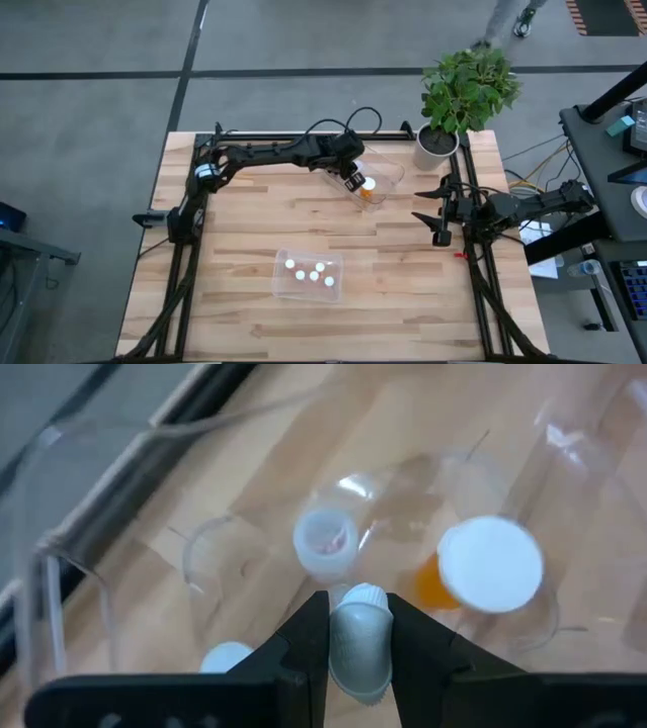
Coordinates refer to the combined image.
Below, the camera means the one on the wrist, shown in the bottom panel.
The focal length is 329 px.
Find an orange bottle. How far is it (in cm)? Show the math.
Location: (483, 569)
Edge pixels: (476, 609), (484, 515)
Apparent span = sqrt((484 - 476)**2 + (609 - 515)**2) = 94 px
True span ~ 4.4 cm
Distance = focal length * true span / apparent span = 329 * 4.4 / 94 = 15.4 cm
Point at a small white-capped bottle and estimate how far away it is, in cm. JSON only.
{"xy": [361, 639], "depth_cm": 9.1}
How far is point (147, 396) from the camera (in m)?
0.26
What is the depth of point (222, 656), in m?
0.15
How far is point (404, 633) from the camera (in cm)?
8.0
